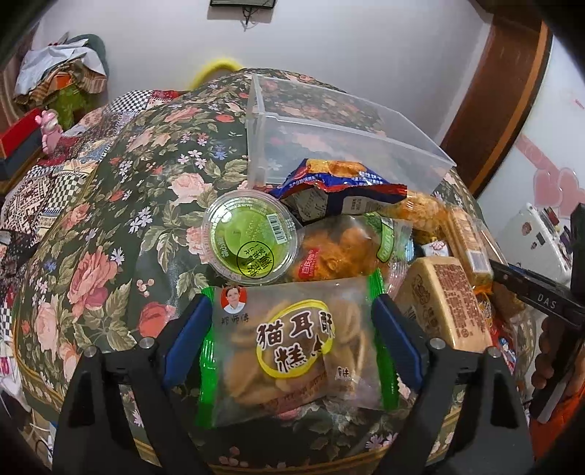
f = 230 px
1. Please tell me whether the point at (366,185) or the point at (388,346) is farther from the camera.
point at (366,185)
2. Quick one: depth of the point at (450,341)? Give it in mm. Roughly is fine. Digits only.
86
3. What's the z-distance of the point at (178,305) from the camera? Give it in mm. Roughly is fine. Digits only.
122
